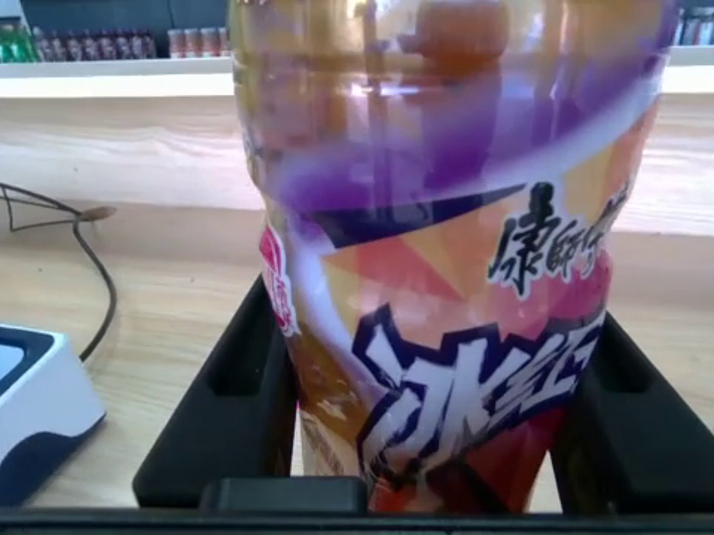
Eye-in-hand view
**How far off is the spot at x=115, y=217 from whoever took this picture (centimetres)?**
About 61.2 centimetres.

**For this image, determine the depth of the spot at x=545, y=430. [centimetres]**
About 8.3 centimetres.

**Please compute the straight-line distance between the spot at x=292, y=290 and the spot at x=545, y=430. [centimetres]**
About 5.0 centimetres.

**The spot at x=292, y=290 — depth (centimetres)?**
About 7.6 centimetres.

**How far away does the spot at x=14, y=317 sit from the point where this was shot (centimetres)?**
About 43.0 centimetres.

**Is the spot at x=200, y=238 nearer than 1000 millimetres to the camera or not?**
Yes.

